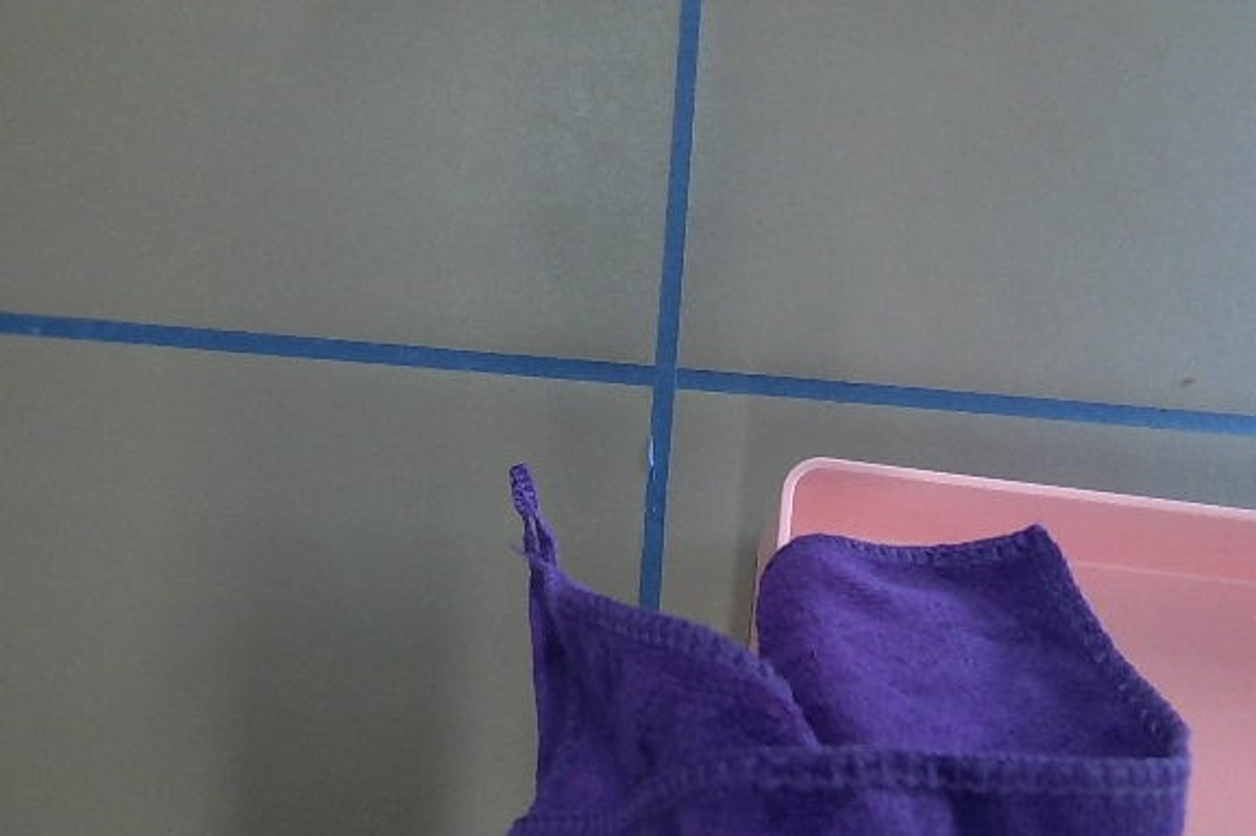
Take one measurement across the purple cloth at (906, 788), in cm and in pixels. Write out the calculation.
True size ~ 11.8 cm
Edges: (539, 758), (1183, 811)
Size in the image = sqrt((1183 - 539)**2 + (811 - 758)**2) = 646 px
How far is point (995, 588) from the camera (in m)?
0.227
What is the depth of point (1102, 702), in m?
0.202
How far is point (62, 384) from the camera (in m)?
0.459
